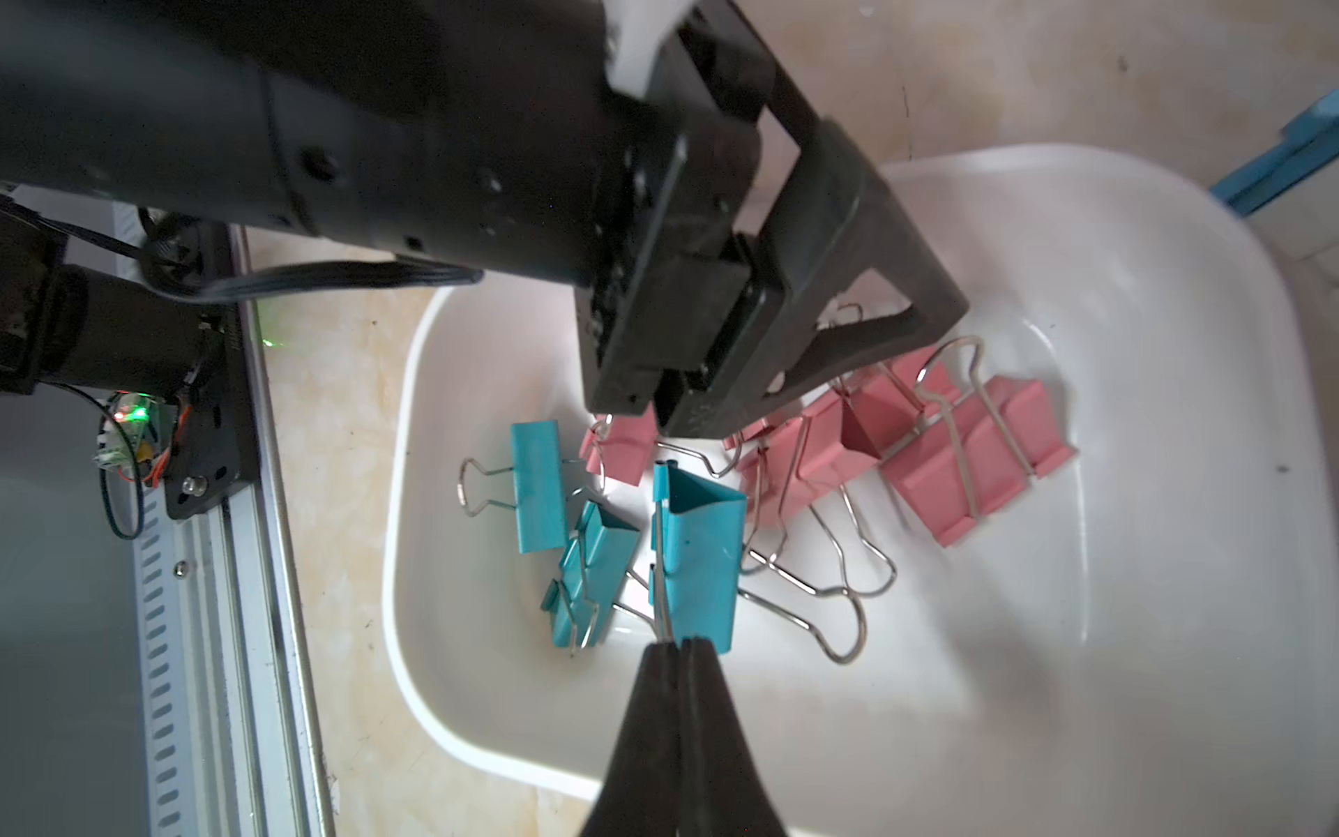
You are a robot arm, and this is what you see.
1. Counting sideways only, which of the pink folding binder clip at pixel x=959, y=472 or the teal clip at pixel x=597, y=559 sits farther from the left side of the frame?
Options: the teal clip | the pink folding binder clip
the pink folding binder clip
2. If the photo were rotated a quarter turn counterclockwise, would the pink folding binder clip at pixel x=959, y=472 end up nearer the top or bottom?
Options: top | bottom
top
